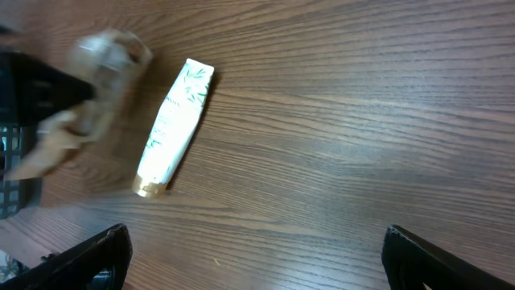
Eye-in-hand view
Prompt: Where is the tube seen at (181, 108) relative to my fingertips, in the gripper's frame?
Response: Left: 0.107 metres; down: 0.037 metres; forward: 0.287 metres

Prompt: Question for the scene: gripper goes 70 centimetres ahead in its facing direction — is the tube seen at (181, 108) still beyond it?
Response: Nope

